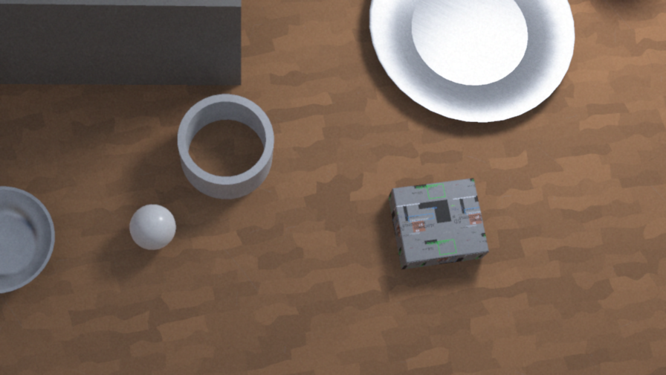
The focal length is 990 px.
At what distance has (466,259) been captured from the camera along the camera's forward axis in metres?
0.965

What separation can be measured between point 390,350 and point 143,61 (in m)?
0.362

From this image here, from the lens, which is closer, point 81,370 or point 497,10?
point 81,370

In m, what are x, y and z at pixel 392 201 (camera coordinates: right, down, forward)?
(0.058, 0.013, 0.962)

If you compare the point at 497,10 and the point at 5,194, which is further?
the point at 497,10

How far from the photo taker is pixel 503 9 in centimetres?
105.4

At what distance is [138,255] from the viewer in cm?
94.4

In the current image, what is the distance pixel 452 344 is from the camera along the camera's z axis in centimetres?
94.6

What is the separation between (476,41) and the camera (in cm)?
104.0

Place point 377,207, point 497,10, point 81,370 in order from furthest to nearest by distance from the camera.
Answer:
point 497,10 > point 377,207 > point 81,370

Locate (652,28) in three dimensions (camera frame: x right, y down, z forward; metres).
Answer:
(0.346, -0.171, 1.068)

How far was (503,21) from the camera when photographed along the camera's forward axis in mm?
1049

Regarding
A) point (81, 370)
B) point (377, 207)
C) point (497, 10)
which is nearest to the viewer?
point (81, 370)

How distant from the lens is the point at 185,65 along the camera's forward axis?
37.63 inches

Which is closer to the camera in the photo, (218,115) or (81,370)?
(81,370)

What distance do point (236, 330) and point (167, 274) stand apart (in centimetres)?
8.5

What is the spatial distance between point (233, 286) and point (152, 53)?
0.761 ft

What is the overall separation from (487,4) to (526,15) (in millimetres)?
43

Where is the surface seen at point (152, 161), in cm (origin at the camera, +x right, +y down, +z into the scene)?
(-17.8, -2.5, 97.3)

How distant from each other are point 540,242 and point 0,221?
1.722 feet

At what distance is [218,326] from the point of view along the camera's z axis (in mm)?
931

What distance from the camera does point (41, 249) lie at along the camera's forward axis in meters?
0.927

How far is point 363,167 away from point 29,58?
338 mm
